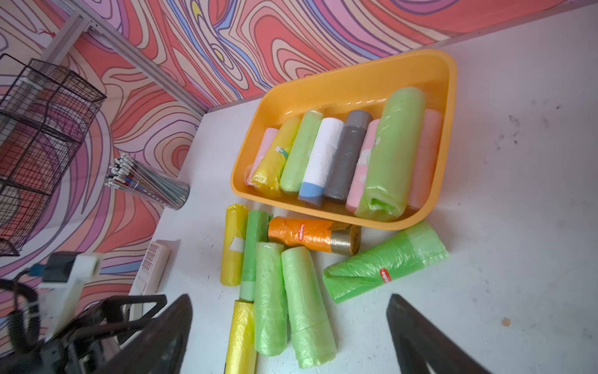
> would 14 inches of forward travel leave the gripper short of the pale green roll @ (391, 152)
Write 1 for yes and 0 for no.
0
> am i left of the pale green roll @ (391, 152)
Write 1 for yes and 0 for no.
1
